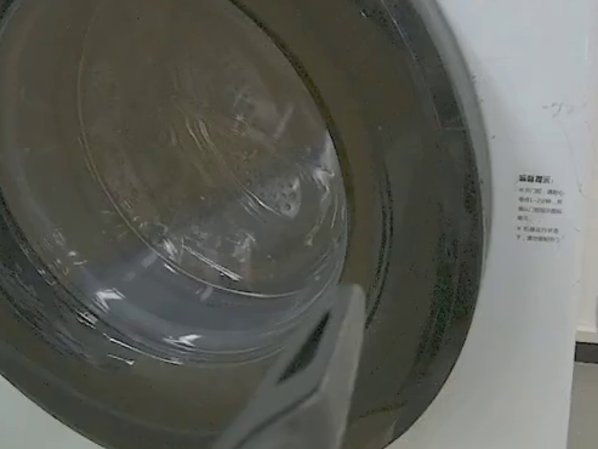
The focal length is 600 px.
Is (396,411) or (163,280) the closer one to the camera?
(396,411)

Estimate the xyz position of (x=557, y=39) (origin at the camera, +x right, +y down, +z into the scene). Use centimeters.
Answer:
(14.5, -10.8, 32.4)

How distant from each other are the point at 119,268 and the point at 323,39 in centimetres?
31.9

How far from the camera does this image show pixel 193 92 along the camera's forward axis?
1.612 feet

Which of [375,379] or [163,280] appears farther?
[163,280]

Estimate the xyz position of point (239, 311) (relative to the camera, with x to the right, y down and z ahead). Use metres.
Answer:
(-0.049, 0.076, 0.549)

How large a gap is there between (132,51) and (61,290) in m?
0.218

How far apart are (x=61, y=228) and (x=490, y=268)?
375mm

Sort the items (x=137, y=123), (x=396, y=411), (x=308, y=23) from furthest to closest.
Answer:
(x=137, y=123), (x=396, y=411), (x=308, y=23)

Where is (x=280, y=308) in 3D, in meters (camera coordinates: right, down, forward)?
(-0.014, 0.071, 0.522)

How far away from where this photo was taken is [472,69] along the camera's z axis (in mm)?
352

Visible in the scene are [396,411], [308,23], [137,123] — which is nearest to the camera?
[308,23]

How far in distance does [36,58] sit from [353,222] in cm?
27.6

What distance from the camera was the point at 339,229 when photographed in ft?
1.577

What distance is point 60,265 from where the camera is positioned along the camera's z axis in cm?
57.9

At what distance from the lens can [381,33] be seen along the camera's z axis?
0.329 meters

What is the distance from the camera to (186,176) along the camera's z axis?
0.531 metres

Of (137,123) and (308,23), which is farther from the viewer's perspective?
(137,123)

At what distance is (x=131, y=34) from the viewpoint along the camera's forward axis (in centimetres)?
47.9

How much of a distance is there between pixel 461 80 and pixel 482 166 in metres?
0.050

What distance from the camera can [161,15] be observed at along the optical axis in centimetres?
45.7

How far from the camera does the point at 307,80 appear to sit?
37.8cm

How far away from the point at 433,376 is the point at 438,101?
18.0cm
